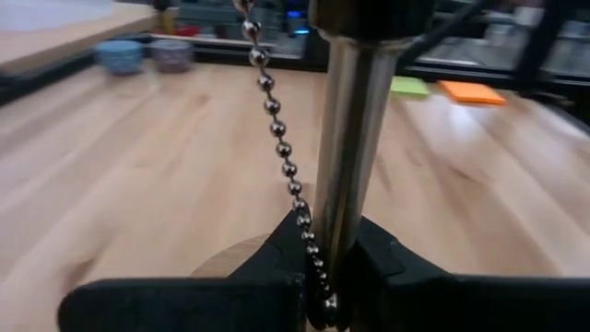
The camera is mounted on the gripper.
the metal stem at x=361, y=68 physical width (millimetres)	11
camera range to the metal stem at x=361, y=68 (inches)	2
